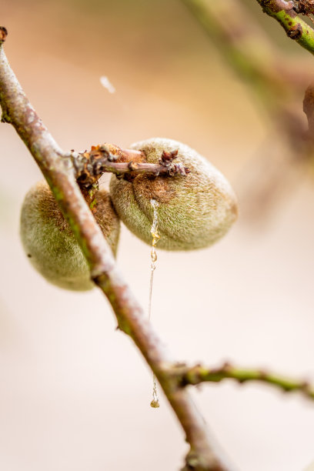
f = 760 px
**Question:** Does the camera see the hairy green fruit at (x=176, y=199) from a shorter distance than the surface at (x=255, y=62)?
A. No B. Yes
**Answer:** A.

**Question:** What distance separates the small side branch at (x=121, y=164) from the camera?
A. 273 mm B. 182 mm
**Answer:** B.

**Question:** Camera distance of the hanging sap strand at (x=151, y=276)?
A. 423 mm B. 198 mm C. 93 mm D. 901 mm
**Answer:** B.

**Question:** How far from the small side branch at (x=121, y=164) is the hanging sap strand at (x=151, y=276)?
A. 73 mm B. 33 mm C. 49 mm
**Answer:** B.

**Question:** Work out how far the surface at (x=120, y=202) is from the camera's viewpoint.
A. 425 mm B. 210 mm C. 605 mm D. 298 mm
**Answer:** B.

